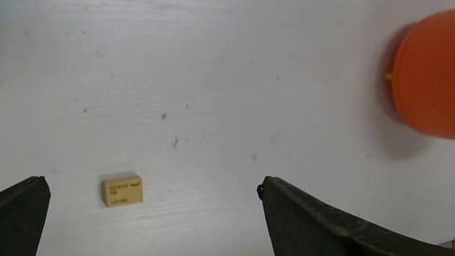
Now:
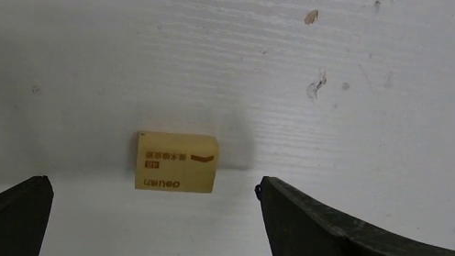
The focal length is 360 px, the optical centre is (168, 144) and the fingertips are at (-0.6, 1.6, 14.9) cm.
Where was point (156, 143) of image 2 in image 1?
[112, 182]
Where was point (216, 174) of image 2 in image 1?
[143, 192]
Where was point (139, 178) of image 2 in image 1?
[108, 201]
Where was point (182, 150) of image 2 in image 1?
[124, 182]
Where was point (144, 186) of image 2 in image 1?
[111, 204]
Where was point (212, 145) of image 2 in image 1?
[137, 178]
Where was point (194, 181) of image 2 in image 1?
[134, 196]
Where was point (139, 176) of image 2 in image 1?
[108, 200]
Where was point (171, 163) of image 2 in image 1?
[121, 189]
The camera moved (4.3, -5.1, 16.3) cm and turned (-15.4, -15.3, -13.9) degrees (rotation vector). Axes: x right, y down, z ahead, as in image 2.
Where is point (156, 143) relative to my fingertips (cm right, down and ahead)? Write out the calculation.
In image 1: (112, 182)
Lens distortion: small
Corrected for the turn = (112, 182) rotated by (15.4, 15.3, 13.9) degrees = (213, 82)
Shift in y = 82 - 143 = -61 px
Pixels from centre = 82 - 144 = -62 px
Depth = (focal length * move down - pixels from centre * move ahead) / shift = (360 * (-5.1) - (-62) * 16.3) / (-61) = (-1836 - (-1010.6)) / (-61) = -825.4 / (-61) = 13.5 cm
Right of the camera = (x - centre x) * depth / focal length = (156 - 168) * 13.5 / 360 = -0.5 cm
Down from the camera = (y - centre y) * depth / focal length = (143 - 144) * 13.5 / 360 = 0.0 cm
From the fingertips = (right, down, depth) - fingertips = (-0.5, 0.0, 13.5) - (-0.6, 1.6, 14.9) = (0.1, -1.6, -1.4) cm
Is that point where the fingertips would close? no
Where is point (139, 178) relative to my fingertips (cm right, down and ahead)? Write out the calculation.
In image 1: (108, 201)
Lens distortion: small
Corrected for the turn = (108, 201) rotated by (15.4, 15.3, 13.9) degrees = (204, 100)
Shift in y = 100 - 178 = -78 px
Pixels from centre = 100 - 144 = -44 px
Depth = (focal length * move down - pixels from centre * move ahead) / shift = (360 * (-5.1) - (-44) * 16.3) / (-78) = (-1836 - (-717.2)) / (-78) = -1118.8 / (-78) = 14.3 cm
Right of the camera = (x - centre x) * depth / focal length = (139 - 168) * 14.3 / 360 = -1.2 cm
Down from the camera = (y - centre y) * depth / focal length = (178 - 144) * 14.3 / 360 = 1.4 cm
From the fingertips = (right, down, depth) - fingertips = (-1.2, 1.4, 14.3) - (-0.6, 1.6, 14.9) = (-0.6, -0.2, -0.6) cm
Is that point where the fingertips would close? yes
